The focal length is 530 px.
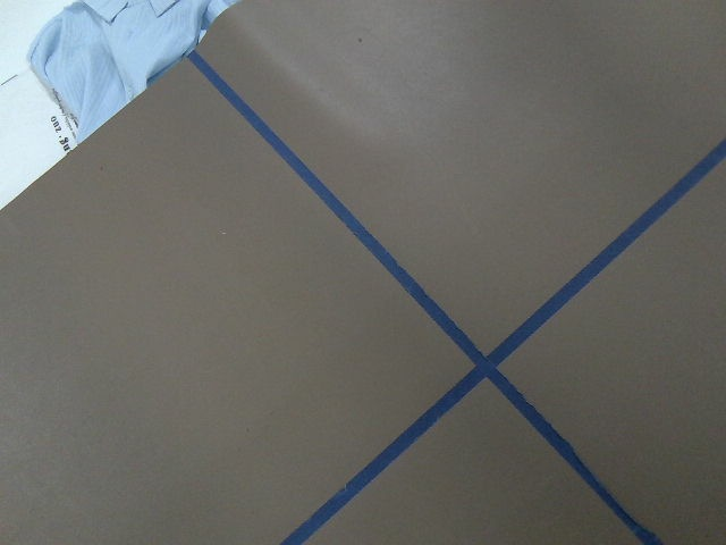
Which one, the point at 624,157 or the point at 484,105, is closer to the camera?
the point at 624,157

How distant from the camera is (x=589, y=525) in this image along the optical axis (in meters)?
0.343

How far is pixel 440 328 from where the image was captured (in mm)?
390

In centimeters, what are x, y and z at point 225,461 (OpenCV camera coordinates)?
(-10.3, 13.8, 39.2)

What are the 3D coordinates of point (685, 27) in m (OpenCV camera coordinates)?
(0.257, -0.198, 0.418)

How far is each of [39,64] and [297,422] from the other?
51.7 centimetres

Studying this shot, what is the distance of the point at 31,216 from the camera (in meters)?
0.470

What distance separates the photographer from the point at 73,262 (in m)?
0.453

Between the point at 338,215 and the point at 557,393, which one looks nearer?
the point at 557,393

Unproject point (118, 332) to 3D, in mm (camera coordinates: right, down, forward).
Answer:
(-200, 46, 432)

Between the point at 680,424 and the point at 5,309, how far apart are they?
0.534m

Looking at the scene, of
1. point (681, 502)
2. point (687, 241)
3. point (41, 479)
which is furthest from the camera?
point (41, 479)

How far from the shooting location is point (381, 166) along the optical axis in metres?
0.430

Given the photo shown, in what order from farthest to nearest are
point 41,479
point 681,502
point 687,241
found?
point 41,479, point 687,241, point 681,502

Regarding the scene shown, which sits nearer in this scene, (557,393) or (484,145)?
(557,393)

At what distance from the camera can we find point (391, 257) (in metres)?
0.410

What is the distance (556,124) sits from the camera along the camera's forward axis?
1.364ft

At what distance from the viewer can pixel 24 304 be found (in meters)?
0.452

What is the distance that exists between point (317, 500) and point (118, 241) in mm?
270

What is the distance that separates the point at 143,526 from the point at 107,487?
0.138ft

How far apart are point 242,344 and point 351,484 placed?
0.133 meters

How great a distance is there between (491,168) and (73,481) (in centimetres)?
40.7

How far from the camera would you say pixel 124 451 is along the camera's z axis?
407mm
